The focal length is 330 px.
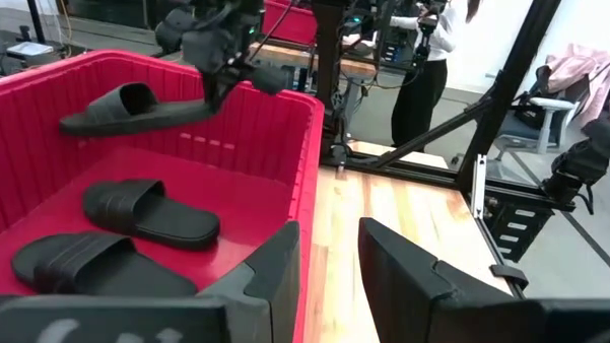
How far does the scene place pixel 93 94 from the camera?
60.7cm

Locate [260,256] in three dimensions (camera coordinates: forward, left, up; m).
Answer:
(0.076, 0.010, -0.020)

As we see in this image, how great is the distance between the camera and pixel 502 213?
86.0cm

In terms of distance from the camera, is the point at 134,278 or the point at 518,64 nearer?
the point at 134,278

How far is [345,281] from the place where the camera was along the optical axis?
0.536m

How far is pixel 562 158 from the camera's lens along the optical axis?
2.646 ft

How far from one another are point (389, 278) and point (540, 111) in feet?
9.683

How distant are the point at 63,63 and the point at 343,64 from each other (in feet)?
5.589

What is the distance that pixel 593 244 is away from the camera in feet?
7.641

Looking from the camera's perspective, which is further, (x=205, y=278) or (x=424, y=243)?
(x=424, y=243)

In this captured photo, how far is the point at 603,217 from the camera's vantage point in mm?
2670

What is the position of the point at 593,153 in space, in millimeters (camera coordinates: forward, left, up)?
(755, -665, 41)

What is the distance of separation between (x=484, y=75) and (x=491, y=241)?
4313mm

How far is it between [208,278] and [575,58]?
2.826 m

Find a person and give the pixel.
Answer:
(433,53)

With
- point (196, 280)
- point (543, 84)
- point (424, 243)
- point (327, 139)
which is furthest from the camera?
point (543, 84)

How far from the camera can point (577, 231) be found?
245.2 centimetres

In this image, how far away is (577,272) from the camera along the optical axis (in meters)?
2.036
